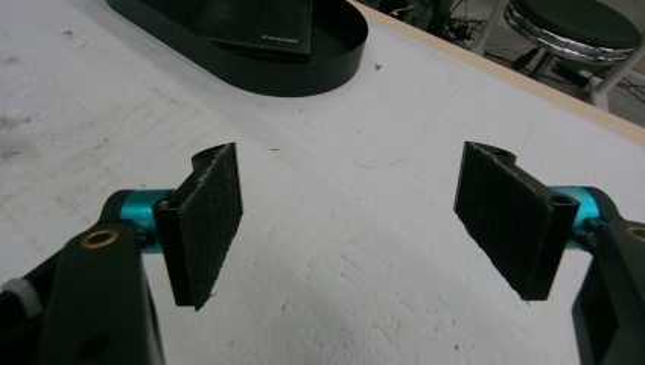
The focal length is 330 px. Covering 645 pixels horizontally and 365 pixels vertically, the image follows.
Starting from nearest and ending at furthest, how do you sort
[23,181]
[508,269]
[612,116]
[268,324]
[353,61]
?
[508,269] < [268,324] < [23,181] < [353,61] < [612,116]

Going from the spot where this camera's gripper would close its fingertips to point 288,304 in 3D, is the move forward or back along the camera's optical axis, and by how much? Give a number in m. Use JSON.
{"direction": "forward", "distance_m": 0.050}

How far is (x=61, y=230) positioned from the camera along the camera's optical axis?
0.564 feet

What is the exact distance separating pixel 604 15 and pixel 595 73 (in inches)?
39.27

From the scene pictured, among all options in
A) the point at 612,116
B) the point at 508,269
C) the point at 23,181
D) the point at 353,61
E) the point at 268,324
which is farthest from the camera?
the point at 612,116

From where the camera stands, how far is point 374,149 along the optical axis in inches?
9.47

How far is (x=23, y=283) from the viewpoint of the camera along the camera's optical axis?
0.06 m

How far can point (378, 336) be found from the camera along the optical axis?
0.16 metres

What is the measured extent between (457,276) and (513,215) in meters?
0.11

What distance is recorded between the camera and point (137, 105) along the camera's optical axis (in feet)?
0.78

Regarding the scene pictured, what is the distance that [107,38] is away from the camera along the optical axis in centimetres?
28.6

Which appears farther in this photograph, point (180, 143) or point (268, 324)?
point (180, 143)

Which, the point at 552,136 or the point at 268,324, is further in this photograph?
the point at 552,136

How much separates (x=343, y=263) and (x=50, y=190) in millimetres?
170

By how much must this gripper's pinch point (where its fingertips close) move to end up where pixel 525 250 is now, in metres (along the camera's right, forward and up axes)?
(0.042, -0.031, -0.010)

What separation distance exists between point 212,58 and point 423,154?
7.08 inches

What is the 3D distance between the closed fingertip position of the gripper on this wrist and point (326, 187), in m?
0.10

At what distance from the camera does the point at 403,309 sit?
169 mm

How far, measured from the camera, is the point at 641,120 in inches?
57.18

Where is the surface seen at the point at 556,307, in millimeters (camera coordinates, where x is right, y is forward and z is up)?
(128, 180, -69)

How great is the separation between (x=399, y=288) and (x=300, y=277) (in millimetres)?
53

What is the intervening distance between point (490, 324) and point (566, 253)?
3.15 inches

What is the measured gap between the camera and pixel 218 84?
0.27 m

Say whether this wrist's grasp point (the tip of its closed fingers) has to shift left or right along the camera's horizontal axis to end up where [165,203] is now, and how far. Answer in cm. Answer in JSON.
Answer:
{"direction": "left", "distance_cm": 4.4}

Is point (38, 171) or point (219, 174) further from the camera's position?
point (38, 171)

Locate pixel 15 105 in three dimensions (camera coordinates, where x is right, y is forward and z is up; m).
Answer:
(-0.208, 0.223, 0.052)

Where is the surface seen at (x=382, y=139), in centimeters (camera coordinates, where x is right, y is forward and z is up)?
(4.6, 25.0, 3.2)
